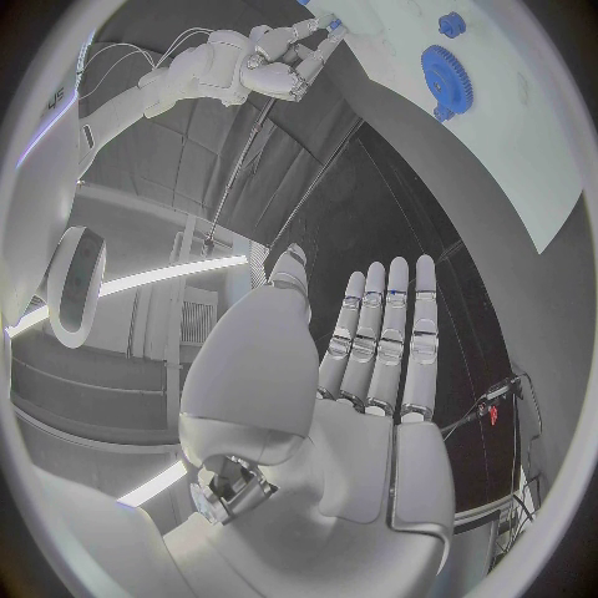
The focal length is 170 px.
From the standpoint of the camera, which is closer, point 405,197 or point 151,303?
point 405,197

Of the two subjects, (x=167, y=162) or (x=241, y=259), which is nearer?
(x=167, y=162)

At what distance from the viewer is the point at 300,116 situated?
0.830 meters

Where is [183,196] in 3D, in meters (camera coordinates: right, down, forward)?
(-0.865, -0.609, 0.975)

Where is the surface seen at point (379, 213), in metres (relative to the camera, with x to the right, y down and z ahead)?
(0.412, -0.365, 0.794)

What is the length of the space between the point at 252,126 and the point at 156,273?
1.210 meters

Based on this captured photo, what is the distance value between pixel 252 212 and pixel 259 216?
0.229 feet

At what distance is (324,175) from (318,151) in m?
0.147

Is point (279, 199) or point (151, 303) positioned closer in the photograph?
point (279, 199)

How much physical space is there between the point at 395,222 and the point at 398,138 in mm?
445

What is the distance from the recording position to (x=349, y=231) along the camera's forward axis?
3.003 ft

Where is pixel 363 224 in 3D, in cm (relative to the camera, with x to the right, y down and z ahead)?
(33.9, -33.0, 85.7)

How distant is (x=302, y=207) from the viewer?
122.8 cm

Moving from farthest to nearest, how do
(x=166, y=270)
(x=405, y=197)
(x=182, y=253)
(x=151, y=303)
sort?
(x=182, y=253)
(x=151, y=303)
(x=166, y=270)
(x=405, y=197)

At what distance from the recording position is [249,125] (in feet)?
2.579

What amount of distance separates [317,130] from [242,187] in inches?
24.41

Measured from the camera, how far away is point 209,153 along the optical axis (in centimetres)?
83.9

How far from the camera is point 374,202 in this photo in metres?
0.816

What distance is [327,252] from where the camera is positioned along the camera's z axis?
1.015 metres

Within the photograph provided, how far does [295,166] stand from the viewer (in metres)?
1.070

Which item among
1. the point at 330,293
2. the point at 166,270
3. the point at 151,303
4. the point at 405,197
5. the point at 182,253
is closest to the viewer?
the point at 405,197

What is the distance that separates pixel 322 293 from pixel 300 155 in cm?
78.5

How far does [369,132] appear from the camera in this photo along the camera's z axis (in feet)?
2.758
